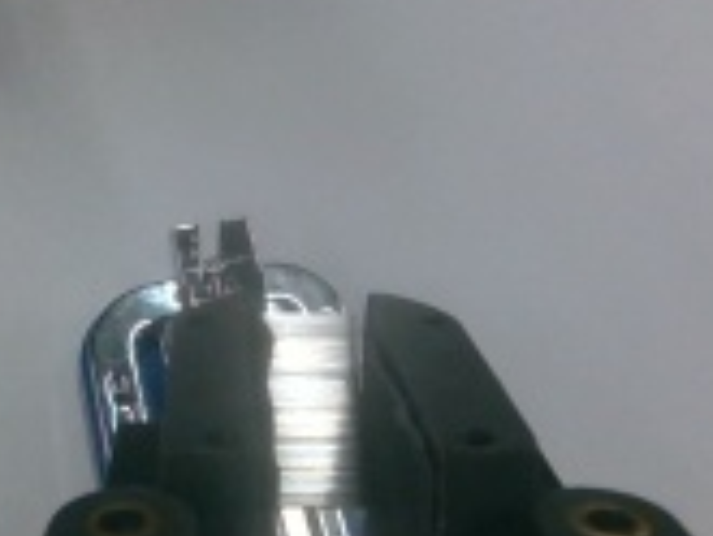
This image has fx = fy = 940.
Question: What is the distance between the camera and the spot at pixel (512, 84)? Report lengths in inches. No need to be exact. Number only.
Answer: 10

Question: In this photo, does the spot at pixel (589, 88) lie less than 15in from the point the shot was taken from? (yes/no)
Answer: Yes

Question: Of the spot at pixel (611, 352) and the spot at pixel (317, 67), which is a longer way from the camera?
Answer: spot at pixel (317, 67)

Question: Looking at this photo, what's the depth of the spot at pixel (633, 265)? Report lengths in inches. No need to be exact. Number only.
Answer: 9

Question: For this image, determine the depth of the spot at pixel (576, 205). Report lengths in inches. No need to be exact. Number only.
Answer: 9

